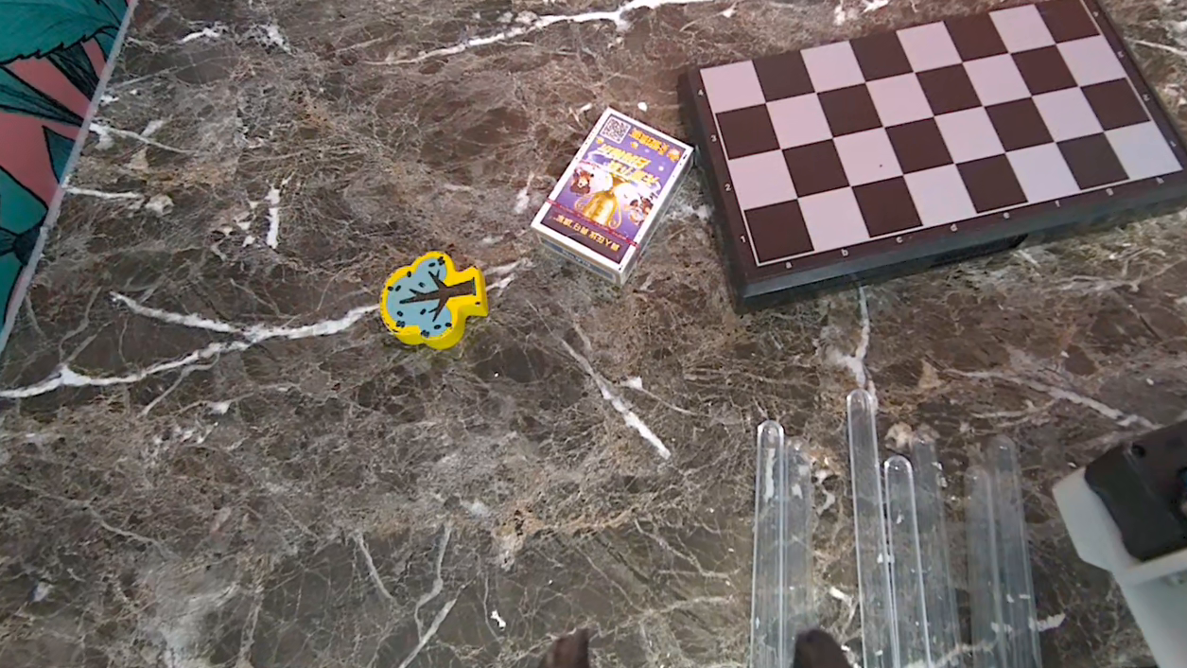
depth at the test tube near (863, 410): 34 cm
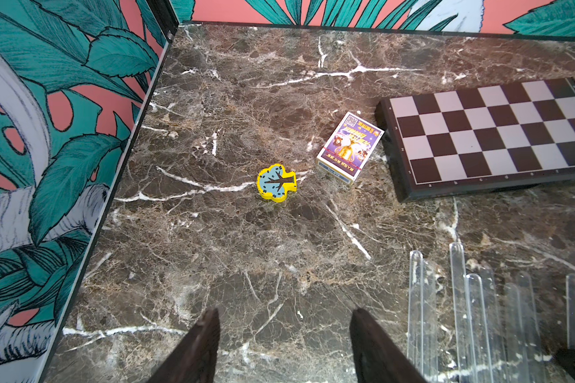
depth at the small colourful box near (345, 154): 31 cm
